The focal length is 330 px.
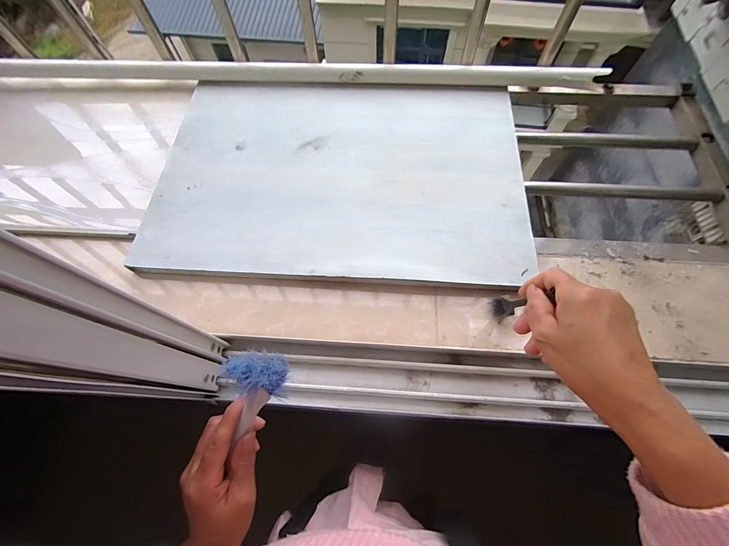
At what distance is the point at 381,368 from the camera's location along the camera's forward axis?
366 mm

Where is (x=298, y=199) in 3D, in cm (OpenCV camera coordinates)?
(-8.4, -9.4, 42.1)

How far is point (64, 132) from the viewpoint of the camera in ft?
2.044

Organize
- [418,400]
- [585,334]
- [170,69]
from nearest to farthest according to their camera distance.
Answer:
[585,334] → [418,400] → [170,69]

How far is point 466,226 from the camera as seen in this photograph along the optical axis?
1.315 ft

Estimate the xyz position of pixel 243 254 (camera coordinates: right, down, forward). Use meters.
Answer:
(-0.143, -0.022, 0.389)

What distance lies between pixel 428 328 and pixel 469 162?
23.3 centimetres

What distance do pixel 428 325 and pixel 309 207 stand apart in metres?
0.204

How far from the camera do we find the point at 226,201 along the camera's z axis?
42.3cm

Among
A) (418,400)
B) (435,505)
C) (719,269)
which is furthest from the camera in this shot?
(435,505)

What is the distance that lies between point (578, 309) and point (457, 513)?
3.426 feet

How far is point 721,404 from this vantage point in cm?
34.5

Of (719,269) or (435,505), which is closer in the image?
(719,269)

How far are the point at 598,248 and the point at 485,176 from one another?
6.47 inches

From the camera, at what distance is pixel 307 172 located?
43.9 centimetres

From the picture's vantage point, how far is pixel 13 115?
0.548 meters

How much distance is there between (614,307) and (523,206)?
207mm

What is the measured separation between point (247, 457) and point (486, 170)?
16.73 inches

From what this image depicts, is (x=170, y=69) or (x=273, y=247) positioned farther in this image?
(x=170, y=69)

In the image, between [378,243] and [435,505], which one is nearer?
[378,243]

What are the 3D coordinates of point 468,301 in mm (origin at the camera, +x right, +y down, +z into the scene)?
(120, 33, 378)

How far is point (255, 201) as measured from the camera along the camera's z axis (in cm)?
42.4

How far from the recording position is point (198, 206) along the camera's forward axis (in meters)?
0.420
